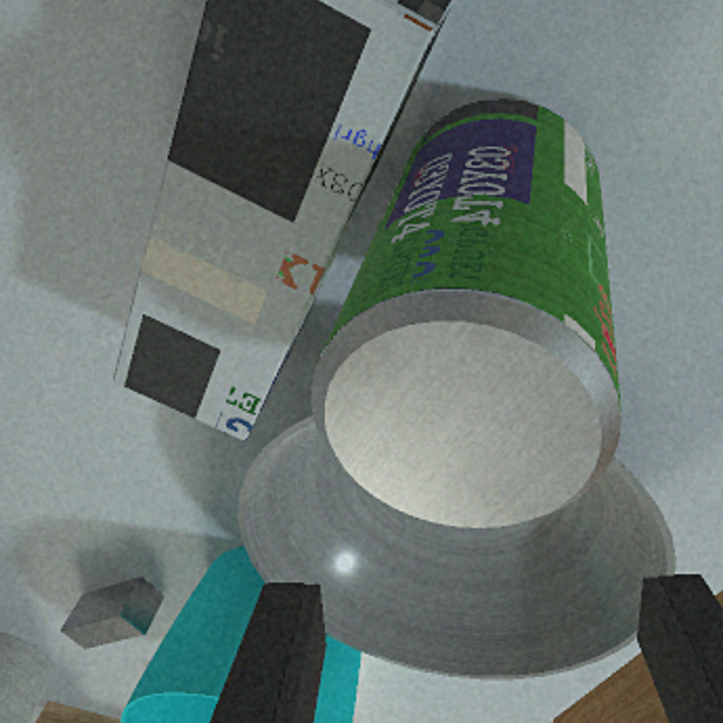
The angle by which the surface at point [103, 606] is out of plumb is 1°.
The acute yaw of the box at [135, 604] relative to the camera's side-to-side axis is 35°.
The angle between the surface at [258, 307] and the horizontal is 0°.
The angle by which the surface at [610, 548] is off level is 47°.
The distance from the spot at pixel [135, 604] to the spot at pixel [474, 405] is 35.5 cm.
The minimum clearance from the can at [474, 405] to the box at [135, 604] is 29.5 cm.
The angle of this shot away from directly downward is 40°.
